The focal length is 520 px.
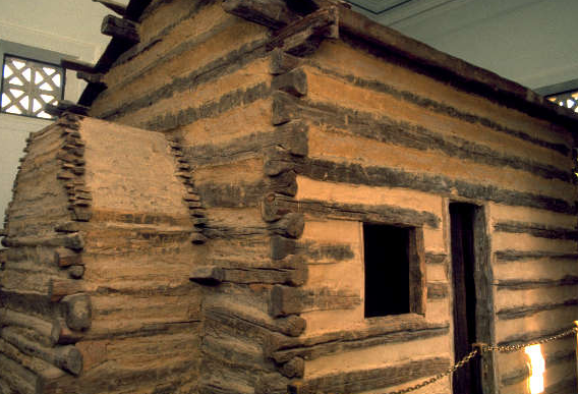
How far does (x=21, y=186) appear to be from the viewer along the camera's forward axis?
547cm

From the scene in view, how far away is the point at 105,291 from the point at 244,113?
192 cm

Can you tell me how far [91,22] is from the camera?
8.98 meters

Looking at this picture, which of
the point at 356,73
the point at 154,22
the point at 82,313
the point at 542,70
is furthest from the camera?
the point at 542,70

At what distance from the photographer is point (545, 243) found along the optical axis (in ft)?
23.2

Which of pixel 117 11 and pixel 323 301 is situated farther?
pixel 117 11

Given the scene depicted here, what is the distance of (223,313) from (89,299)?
1.16 meters

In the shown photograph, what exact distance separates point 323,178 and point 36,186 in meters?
2.81

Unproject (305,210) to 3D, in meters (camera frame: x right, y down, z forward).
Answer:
(0.14, 0.11, 4.30)

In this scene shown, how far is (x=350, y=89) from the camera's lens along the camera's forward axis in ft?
15.6

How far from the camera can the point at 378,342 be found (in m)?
4.77

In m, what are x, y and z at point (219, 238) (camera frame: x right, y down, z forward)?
(-0.64, 0.38, 4.85)

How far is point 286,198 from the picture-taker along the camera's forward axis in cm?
422

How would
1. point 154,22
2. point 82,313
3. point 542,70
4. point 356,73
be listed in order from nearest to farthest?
point 82,313
point 356,73
point 154,22
point 542,70

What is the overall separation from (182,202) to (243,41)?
1622 millimetres

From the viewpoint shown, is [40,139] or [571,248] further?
[571,248]

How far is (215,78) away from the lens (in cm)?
517

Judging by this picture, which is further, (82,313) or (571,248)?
(571,248)

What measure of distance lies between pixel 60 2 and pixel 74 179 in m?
5.55

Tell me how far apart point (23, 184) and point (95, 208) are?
5.16 ft

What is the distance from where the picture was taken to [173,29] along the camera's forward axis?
6.00 meters

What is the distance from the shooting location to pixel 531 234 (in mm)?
6838

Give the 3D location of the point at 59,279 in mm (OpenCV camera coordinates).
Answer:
(-1807, 648, 4166)
